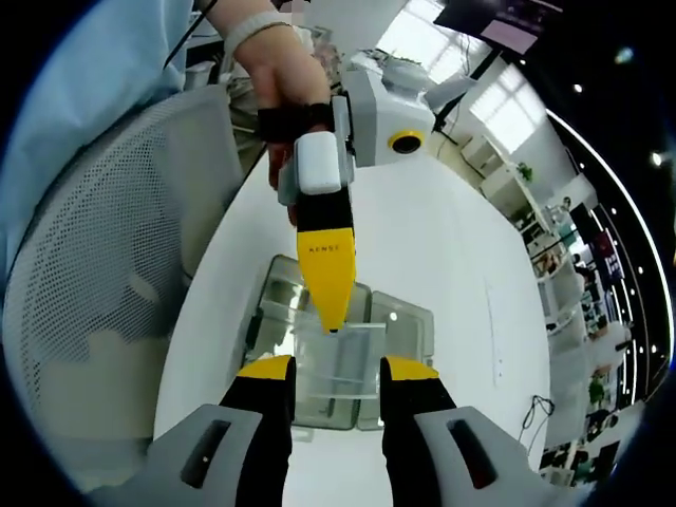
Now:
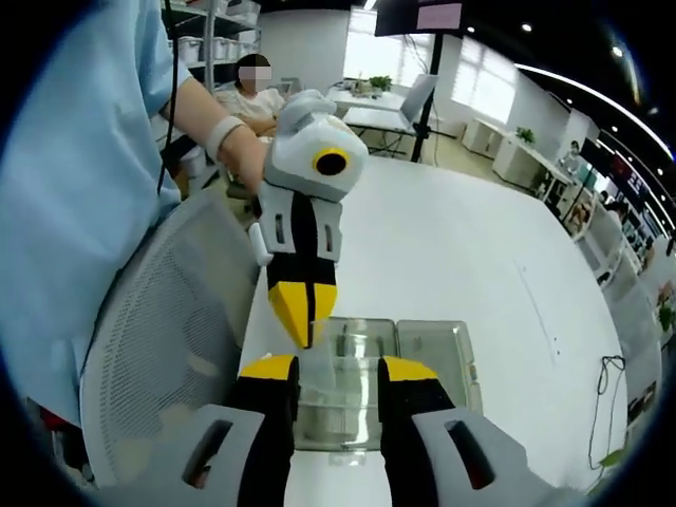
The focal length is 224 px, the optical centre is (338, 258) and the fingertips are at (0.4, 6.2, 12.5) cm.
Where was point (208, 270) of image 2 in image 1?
[181, 176]
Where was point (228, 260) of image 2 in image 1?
[207, 171]
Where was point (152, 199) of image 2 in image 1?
[156, 70]
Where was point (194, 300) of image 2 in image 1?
[155, 206]
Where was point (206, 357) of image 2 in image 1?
[147, 277]
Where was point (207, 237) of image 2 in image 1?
[195, 137]
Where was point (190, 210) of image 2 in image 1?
[187, 102]
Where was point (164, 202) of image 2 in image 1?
[164, 82]
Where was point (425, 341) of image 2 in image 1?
[392, 320]
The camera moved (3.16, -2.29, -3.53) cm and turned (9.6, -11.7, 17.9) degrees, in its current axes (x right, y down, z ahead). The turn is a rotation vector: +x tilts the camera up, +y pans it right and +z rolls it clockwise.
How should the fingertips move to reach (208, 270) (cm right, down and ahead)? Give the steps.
Same point in image 1: (181, 176)
Lens distortion: too large to triangulate
Depth: about 28.0 cm
Right of the camera: about -18.5 cm
Down from the camera: about 1.8 cm
Offset = (right, down, depth) - fingertips = (-18.5, 1.8, 28.0) - (0.4, 6.2, 12.5) = (-18.9, -4.4, 15.5) cm
Would the fingertips close on that exact spot? no
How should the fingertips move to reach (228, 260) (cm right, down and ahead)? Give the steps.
Same point in image 1: (207, 171)
Lens distortion: too large to triangulate
Depth: about 31.1 cm
Right of the camera: about -16.7 cm
Down from the camera: about 0.3 cm
Offset = (right, down, depth) - fingertips = (-16.7, 0.3, 31.1) - (0.4, 6.2, 12.5) = (-17.1, -5.9, 18.6) cm
Would the fingertips close on that exact spot? no
